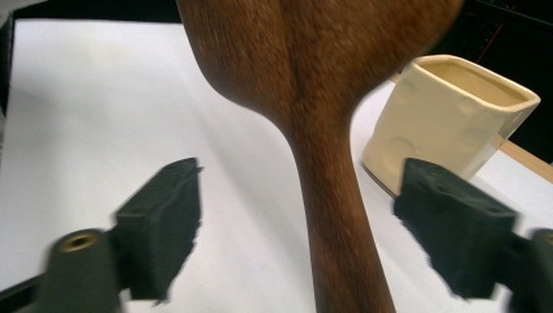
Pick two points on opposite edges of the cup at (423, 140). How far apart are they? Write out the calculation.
Real size ≈ 13.0 cm
Edges: (384, 185), (487, 69)
Size in pixels = √((487 − 384)² + (185 − 69)²) = 155 px
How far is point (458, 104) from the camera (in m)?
0.191
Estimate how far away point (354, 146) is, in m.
0.310
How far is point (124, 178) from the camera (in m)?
0.220
